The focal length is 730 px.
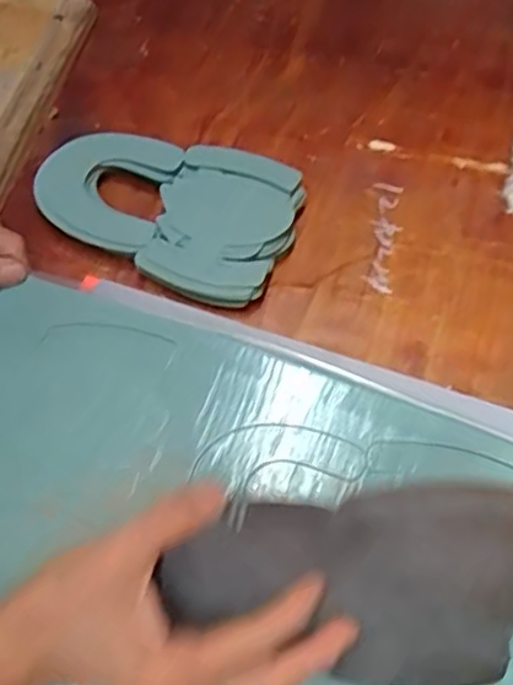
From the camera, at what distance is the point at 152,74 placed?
2.096 feet

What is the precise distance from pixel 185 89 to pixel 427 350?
0.309 metres

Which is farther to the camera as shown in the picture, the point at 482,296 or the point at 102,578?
the point at 482,296

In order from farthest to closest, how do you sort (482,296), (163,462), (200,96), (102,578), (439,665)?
(200,96) > (482,296) > (163,462) > (439,665) > (102,578)

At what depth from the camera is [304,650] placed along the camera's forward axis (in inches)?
14.03

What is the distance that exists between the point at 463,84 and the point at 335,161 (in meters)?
0.135

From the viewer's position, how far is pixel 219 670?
33.3 cm

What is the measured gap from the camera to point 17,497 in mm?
463

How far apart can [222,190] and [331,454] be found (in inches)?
8.87

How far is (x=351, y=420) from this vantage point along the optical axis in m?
0.472

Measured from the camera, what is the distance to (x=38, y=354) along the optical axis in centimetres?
51.0

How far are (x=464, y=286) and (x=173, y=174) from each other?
242 millimetres

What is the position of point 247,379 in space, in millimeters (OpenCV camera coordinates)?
(-6, 25, 482)

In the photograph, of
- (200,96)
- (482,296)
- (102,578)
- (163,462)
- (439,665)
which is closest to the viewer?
(102,578)

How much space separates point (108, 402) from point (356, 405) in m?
0.163

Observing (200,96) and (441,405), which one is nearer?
(441,405)

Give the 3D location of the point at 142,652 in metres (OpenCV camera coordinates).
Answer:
(-0.051, 0.139, 0.327)

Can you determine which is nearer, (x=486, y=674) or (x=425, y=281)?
(x=486, y=674)

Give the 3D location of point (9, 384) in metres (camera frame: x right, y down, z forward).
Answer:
(-0.171, 0.029, 0.502)

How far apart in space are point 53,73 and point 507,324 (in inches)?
16.87

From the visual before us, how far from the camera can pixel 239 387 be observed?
481mm

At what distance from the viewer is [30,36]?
949 mm

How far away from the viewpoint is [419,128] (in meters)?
0.617
